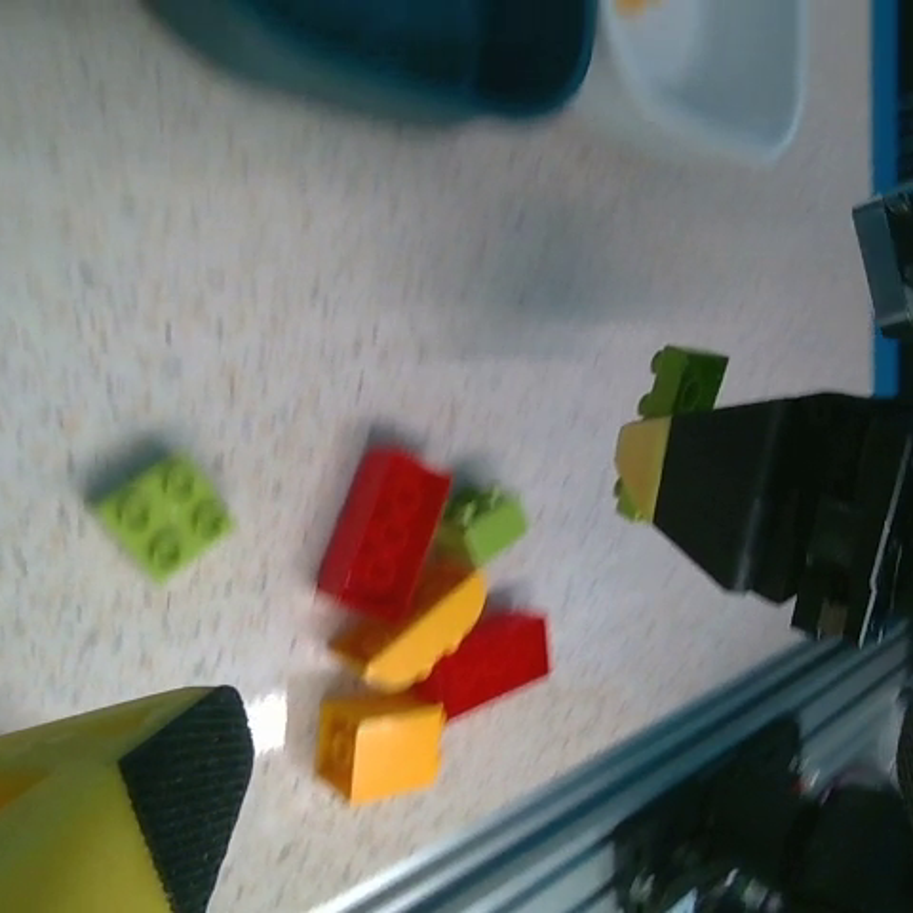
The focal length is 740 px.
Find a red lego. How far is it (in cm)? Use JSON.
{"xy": [392, 512], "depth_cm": 29.6}
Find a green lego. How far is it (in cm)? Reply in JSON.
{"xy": [168, 514], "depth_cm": 24.0}
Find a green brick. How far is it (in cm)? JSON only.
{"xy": [484, 522], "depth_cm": 31.4}
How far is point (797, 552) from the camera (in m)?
0.211
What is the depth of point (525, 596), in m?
0.374
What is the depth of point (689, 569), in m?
0.467
